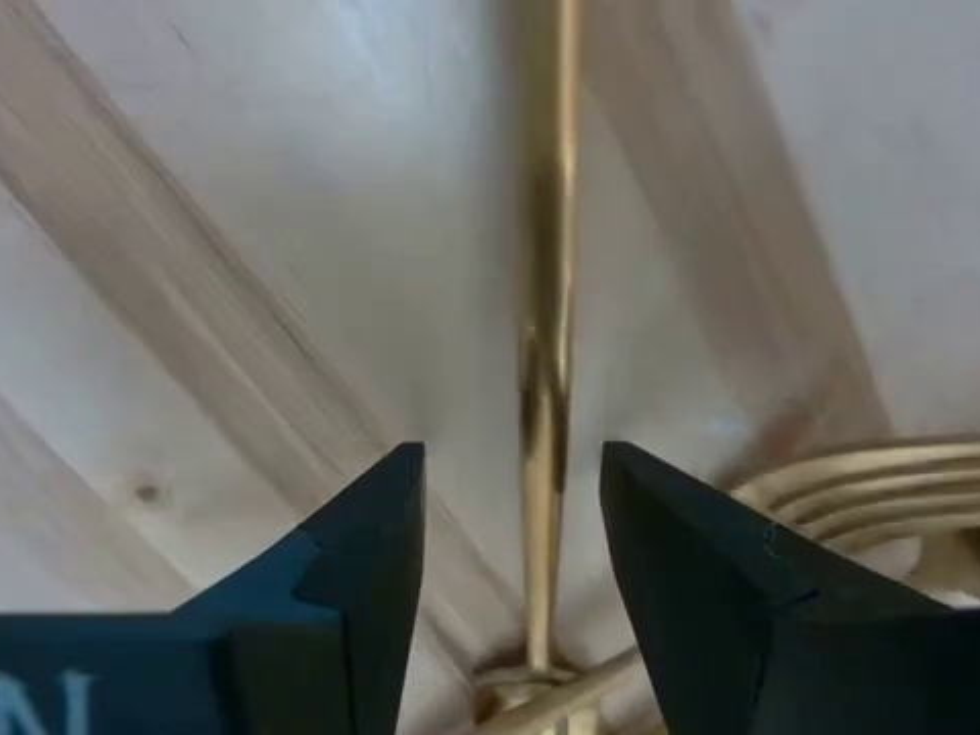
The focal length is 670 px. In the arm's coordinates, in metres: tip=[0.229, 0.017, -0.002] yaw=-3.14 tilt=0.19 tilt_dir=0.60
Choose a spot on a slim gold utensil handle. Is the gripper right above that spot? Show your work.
Slim gold utensil handle: pixel (546, 307)
Going straight down, the gripper lands at: (532, 464)
Error right in the picture: about 0.001 m
Error up in the picture: about 0.029 m
Picture right, in the arm's axes = (cos(yaw), sin(yaw)) = (cos(-3.14), sin(-3.14)) = (-1.000, -0.002)
Picture up, in the arm's axes = (-sin(yaw), cos(yaw)) = (0.002, -1.000)
Move = error right * picture right + error up * picture up = 0.001 * (-1.000, -0.002) + 0.029 * (0.002, -1.000) = (-0.001, -0.029) m
Target = tip + move = (0.229, 0.017) + (-0.001, -0.029) = (0.228, -0.012) m
Distance to move = sqrt((-0.001)^2 + (-0.029)^2) = 0.029 m
Lined up (within 0.02 m)? 0.029 >= 0.02, so no
